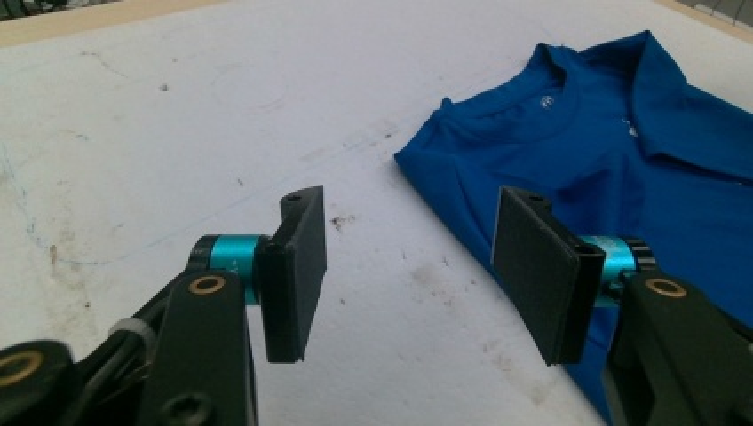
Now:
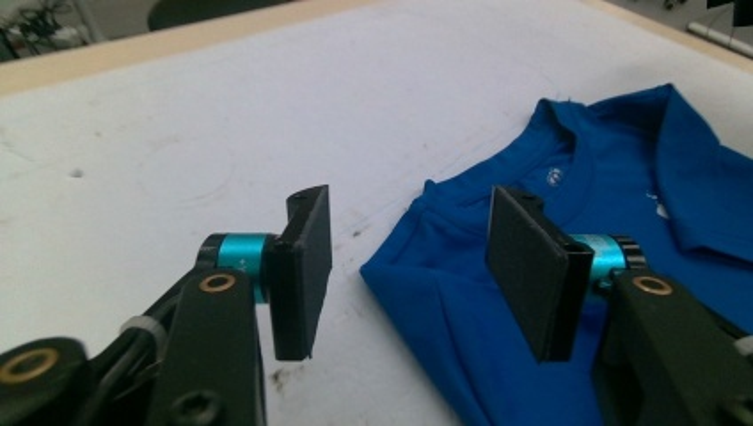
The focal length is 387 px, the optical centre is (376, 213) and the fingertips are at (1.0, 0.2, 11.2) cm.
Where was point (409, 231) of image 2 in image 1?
[430, 132]
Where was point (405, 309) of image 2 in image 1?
[429, 179]
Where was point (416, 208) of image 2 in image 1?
[435, 117]
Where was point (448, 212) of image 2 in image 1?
[461, 119]
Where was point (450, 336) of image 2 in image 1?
[462, 196]
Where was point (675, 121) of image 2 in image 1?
[650, 61]
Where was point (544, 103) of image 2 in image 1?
[541, 47]
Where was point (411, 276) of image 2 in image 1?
[434, 157]
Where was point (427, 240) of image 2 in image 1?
[445, 138]
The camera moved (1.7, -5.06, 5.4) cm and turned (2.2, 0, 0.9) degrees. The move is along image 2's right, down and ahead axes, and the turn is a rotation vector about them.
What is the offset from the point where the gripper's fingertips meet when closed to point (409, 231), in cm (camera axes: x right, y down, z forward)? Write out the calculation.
In image 1: (430, 132)
Lens distortion: small
Without the rotation = (430, 132) rotated by (-2.2, 0, -0.9) degrees = (428, 147)
Shift in y = 147 - 231 = -84 px
Pixels from centre = 147 - 213 = -66 px
Depth = (focal length * move down - pixels from centre * move ahead) / shift = (387 * (-5.06) - (-66) * 5.4) / (-84) = (-1958.22 - (-356.4)) / (-84) = -1601.82 / (-84) = 19.1 cm
Right of the camera = (x - centre x) * depth / focal length = (409 - 376) * 19.1 / 387 = 1.6 cm
Down from the camera = (y - centre y) * depth / focal length = (231 - 213) * 19.1 / 387 = 0.9 cm
From the fingertips = (right, down, depth) - fingertips = (1.6, 0.9, 19.1) - (1.0, 0.2, 11.2) = (0.6, 0.7, 7.9) cm
Is that point where the fingertips would close? no
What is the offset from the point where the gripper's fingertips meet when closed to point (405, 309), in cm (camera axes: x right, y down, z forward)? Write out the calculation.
In image 1: (429, 179)
Lens distortion: small
Without the rotation = (429, 179) rotated by (-2.2, 0, -0.9) degrees = (428, 193)
Shift in y = 193 - 309 = -116 px
Pixels from centre = 193 - 213 = -20 px
Depth = (focal length * move down - pixels from centre * move ahead) / shift = (387 * (-5.06) - (-20) * 5.4) / (-116) = (-1958.22 - (-108)) / (-116) = -1850.22 / (-116) = 16.0 cm
Right of the camera = (x - centre x) * depth / focal length = (405 - 376) * 16.0 / 387 = 1.2 cm
Down from the camera = (y - centre y) * depth / focal length = (309 - 213) * 16.0 / 387 = 4.0 cm
From the fingertips = (right, down, depth) - fingertips = (1.2, 4.0, 16.0) - (1.0, 0.2, 11.2) = (0.2, 3.8, 4.8) cm
Is that point where the fingertips would close? no
